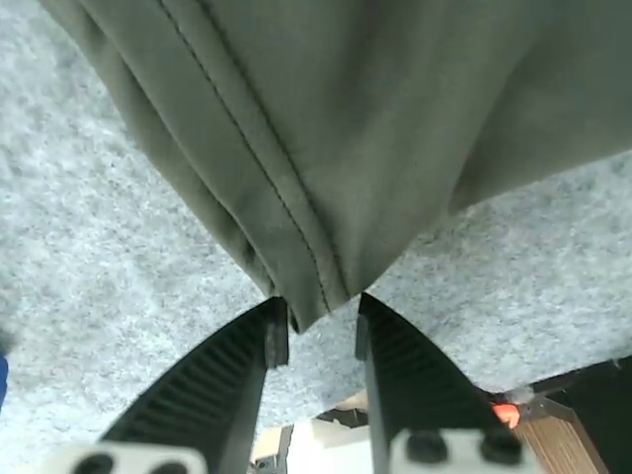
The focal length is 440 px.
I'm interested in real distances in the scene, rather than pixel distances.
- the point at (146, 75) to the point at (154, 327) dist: 0.099 m
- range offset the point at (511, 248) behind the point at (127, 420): 0.076 m
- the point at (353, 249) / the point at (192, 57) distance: 0.064 m
